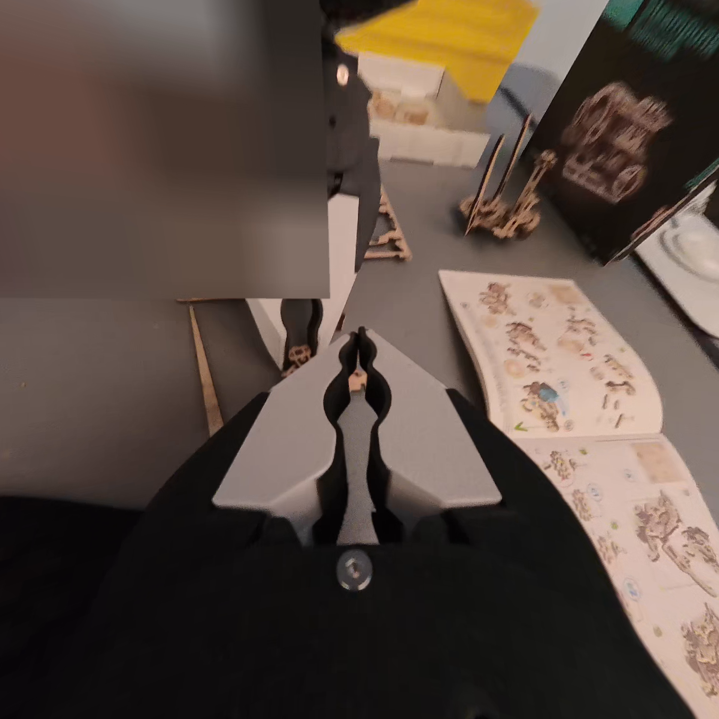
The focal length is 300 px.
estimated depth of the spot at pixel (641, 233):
275 millimeters.
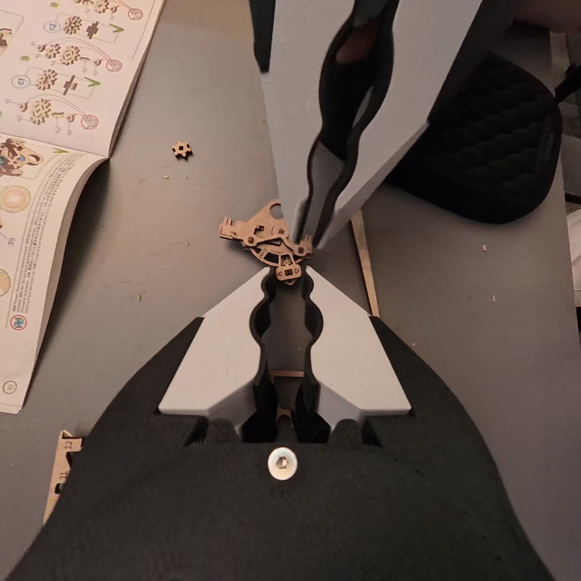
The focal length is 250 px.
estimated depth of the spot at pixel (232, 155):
167 millimeters.
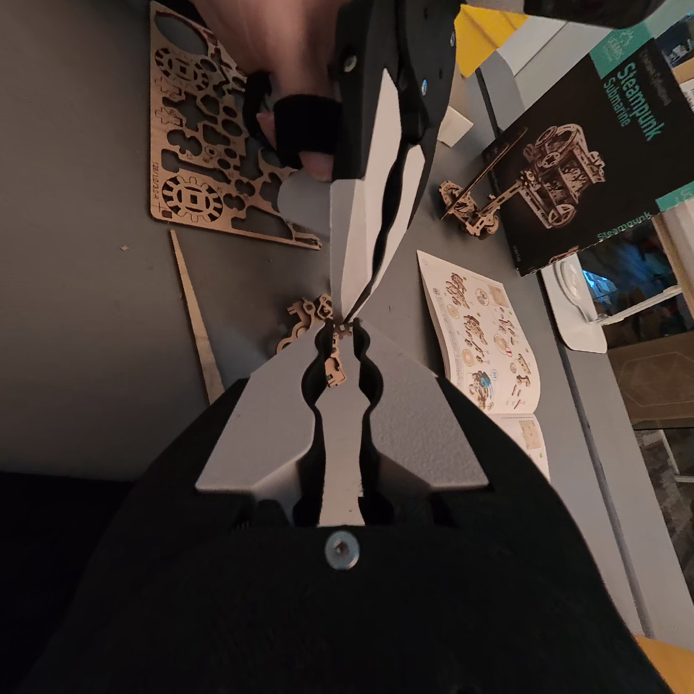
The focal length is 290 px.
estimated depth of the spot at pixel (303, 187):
146 millimeters.
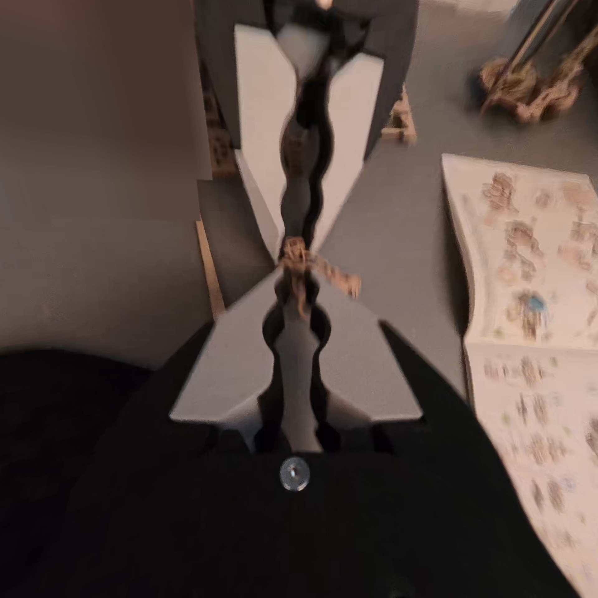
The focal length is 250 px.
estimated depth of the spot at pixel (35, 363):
121 millimeters.
